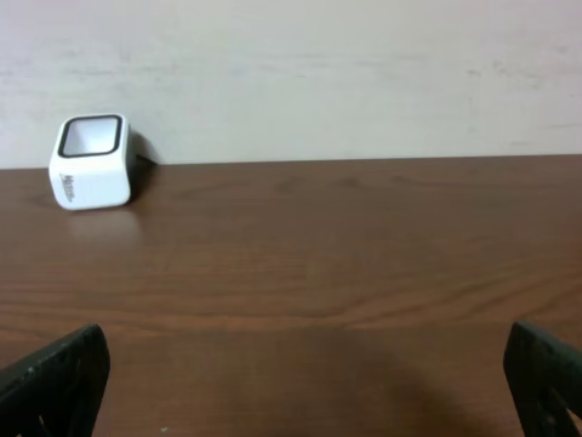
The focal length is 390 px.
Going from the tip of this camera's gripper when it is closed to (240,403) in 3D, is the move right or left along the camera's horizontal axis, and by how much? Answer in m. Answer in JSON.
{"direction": "left", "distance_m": 0.036}

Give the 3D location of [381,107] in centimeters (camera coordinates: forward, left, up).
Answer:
(55.2, -12.8, 15.7)

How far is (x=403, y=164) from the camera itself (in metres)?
0.58

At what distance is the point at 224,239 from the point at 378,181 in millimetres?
230

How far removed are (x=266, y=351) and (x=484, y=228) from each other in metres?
0.28

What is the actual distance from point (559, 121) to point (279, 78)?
41.4cm

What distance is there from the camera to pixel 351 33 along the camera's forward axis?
19.85 inches

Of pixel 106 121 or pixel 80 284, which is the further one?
pixel 106 121

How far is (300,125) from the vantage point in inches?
22.34

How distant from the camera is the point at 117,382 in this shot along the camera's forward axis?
11.10 inches

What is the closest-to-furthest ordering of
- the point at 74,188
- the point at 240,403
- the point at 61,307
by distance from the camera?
the point at 240,403 → the point at 61,307 → the point at 74,188

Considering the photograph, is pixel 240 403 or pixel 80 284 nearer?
pixel 240 403

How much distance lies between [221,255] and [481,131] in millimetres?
423

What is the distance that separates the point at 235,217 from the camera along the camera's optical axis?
0.47m

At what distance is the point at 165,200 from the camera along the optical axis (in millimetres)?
507

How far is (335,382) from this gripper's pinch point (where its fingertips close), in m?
0.20

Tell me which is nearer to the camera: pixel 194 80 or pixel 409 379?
pixel 409 379

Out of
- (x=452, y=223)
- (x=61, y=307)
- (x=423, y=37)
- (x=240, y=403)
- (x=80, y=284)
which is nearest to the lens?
(x=240, y=403)

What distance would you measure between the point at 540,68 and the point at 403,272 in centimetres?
38.0

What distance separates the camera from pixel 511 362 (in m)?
0.09

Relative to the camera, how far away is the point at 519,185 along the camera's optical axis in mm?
510

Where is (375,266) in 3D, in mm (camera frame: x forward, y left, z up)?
(379, -82, -46)

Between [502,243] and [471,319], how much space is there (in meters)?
0.13

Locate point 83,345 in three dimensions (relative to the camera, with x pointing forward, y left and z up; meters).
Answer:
(0.086, 0.045, -0.027)

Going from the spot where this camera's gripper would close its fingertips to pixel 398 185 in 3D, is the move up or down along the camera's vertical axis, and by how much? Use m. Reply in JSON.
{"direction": "up", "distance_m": 0.079}

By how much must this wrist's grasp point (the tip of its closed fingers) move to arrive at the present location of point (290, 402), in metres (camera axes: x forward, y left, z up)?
(0.167, 0.003, -0.088)

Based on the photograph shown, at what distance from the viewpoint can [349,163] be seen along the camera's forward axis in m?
0.58
